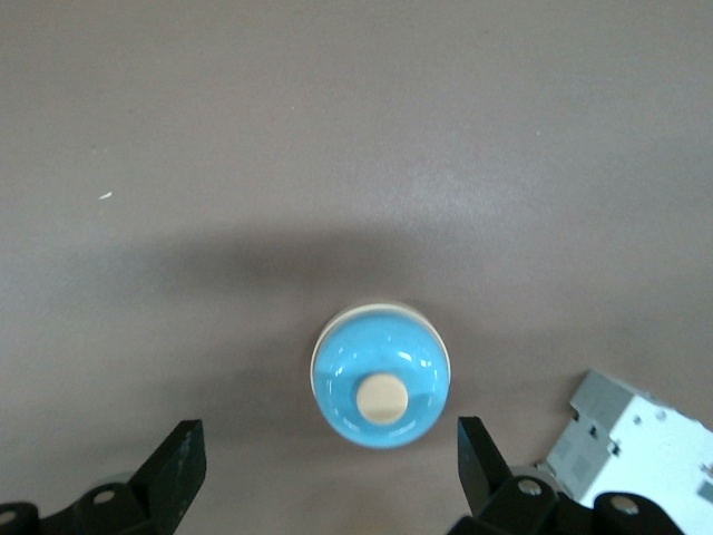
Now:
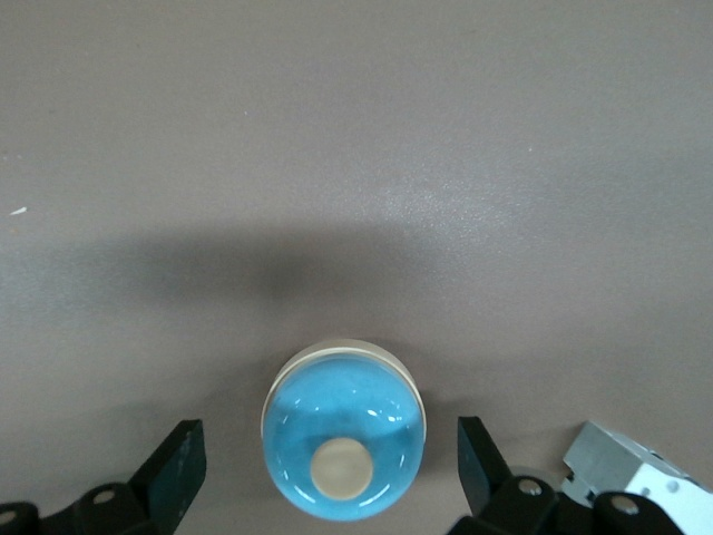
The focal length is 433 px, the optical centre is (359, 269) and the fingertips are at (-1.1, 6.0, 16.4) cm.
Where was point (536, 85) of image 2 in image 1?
[543, 77]
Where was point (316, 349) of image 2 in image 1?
[354, 308]
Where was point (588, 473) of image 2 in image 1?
[590, 409]
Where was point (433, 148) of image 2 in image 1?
[453, 134]
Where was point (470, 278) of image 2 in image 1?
[487, 245]
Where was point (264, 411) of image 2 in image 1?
[312, 363]
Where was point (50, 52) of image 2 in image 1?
[129, 60]
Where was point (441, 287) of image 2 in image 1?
[462, 254]
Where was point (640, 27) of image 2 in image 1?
[635, 22]
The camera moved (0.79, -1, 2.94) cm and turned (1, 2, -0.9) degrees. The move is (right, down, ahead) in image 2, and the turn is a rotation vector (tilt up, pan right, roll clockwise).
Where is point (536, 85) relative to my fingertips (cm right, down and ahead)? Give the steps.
Same point in image 1: (543, 77)
Lens distortion: small
Corrected for the turn = (543, 77) rotated by (-1, -2, 0.9) degrees = (527, 91)
Shift in x = 527 − 536 = -9 px, too small to triangulate
Estimated depth ≈ 16.8 cm
Right of the camera = (x − centre x) × depth / focal length = (536 − 359) × 16.8 / 433 = 6.9 cm
Down from the camera = (y − centre y) × depth / focal length = (85 − 269) × 16.8 / 433 = -7.1 cm
From the fingertips = (right, down, depth) − fingertips = (6.9, -7.1, 16.8) − (-1.1, 6.0, 16.4) = (8.0, -13.1, 0.4) cm
Between the fingers? no
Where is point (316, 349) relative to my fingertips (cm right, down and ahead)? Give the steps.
Same point in image 1: (354, 308)
Lens distortion: small
Corrected for the turn = (354, 308) rotated by (-1, -2, 0.9) degrees = (338, 315)
Shift in y = 315 − 349 = -34 px
Pixels from centre = 315 − 269 = 46 px
Depth = (focal length × move down − pixels from centre × move ahead) / shift = (433 × (-1) − 46 × 2.94) / (-34) = (-433 − 135.24) / (-34) = -568.24 / (-34) = 16.7 cm
Right of the camera = (x − centre x) × depth / focal length = (316 − 359) × 16.7 / 433 = -1.7 cm
Down from the camera = (y − centre y) × depth / focal length = (349 − 269) × 16.7 / 433 = 3.1 cm
From the fingertips = (right, down, depth) − fingertips = (-1.7, 3.1, 16.7) − (-1.1, 6.0, 16.4) = (-0.6, -2.9, 0.3) cm
Between the fingers? no
